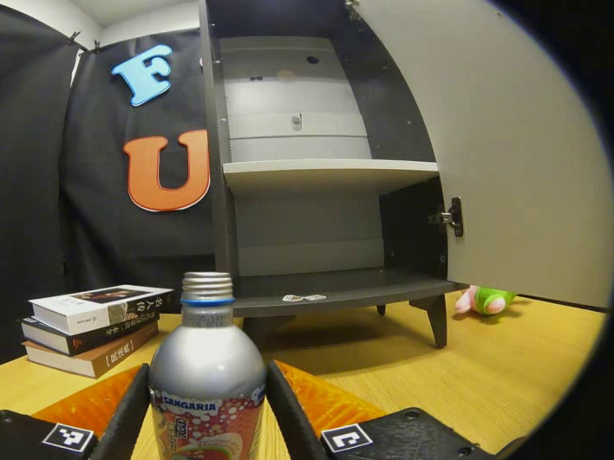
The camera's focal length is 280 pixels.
[request] What's the straight distance from the small scrap near (304,298) over to the point at (169,409)?
[reply] approximately 27.2 cm
[request] I need to know: is the dark cabinet near (323,168) over 20 cm from the camera?
[reply] yep
[request] Please tell me the depth of the silver bottle near (206,442) as seen from the camera.
[reply] approximately 8.8 cm
[request] Depth of the small scrap near (304,298) from the viewer?
[reply] approximately 35.5 cm
[request] Camera distance of the point at (160,160)?
[reply] approximately 71.2 cm
[request] How far into the scene is the point at (183,448), counting from the camera?
[reply] approximately 8.5 cm
[request] In this picture, how far from the camera is the point at (434,213)?
[reply] approximately 42.1 cm
